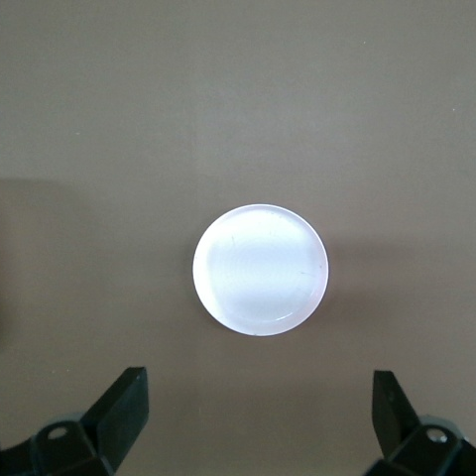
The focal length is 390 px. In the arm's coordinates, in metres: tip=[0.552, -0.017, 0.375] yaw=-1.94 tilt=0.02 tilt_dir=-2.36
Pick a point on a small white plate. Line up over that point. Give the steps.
Small white plate: at (261, 262)
Where the gripper would land: (274, 249)
Error right in the image ≈ -0.019 m
Error up in the image ≈ -0.018 m
Image right, in the arm's axes = (cos(yaw), sin(yaw)) = (cos(-1.94), sin(-1.94)) = (-0.361, -0.933)
Image up, in the arm's axes = (-sin(yaw), cos(yaw)) = (0.933, -0.361)
Move = error right * image right + error up * image up = -0.019 * (-0.361, -0.933) + (-0.018) * (0.933, -0.361) = (-0.010, 0.024) m
New position = tip + move = (0.552, -0.017) + (-0.010, 0.024) = (0.542, 0.007) m
Length of the move = sqrt((-0.010)^2 + 0.024^2) = 0.026 m
Lined up already (within 0.02 m)? 0.026 >= 0.02, so no
